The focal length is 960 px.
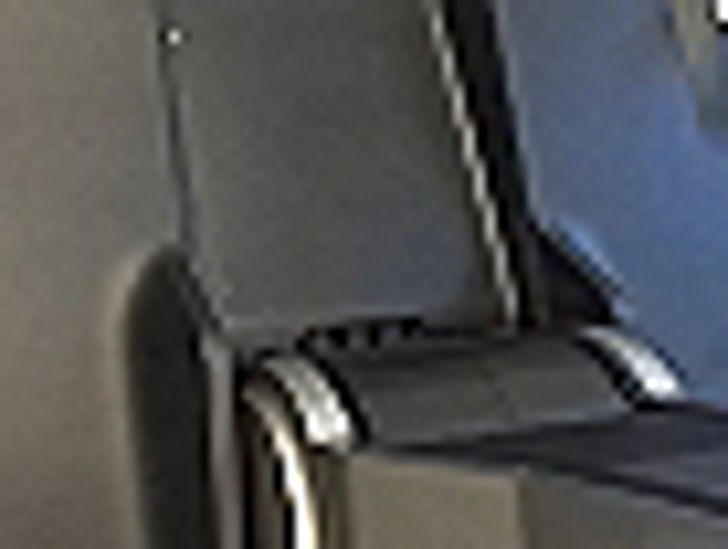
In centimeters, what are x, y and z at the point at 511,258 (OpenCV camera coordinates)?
(7.9, -0.9, 54.4)

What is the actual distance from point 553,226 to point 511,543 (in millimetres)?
264

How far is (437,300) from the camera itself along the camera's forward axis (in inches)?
20.93

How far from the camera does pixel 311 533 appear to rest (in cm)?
35.9

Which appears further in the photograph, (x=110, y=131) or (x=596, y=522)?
(x=110, y=131)

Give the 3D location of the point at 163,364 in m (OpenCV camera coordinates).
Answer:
(-0.086, 0.039, 0.405)

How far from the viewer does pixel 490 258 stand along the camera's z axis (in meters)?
0.550

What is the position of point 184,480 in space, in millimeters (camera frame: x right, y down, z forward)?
(-75, 85, 394)

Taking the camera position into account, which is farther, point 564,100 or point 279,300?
point 564,100

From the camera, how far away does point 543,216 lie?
537 millimetres

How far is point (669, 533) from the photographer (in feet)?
0.812

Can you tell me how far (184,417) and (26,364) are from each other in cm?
7.3

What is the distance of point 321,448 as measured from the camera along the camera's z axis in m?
0.360

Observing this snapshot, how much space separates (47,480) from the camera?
1.289ft

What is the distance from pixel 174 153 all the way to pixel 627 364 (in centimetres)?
22.5

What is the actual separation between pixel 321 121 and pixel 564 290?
15.9cm

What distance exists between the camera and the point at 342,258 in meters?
0.509

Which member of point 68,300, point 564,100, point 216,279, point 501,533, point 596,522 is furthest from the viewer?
point 564,100

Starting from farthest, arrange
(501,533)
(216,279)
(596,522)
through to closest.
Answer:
(216,279)
(501,533)
(596,522)

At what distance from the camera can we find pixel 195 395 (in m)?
0.396

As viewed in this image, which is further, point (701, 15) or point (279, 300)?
point (701, 15)

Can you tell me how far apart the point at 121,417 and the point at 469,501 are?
0.531ft

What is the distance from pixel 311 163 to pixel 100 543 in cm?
22.5
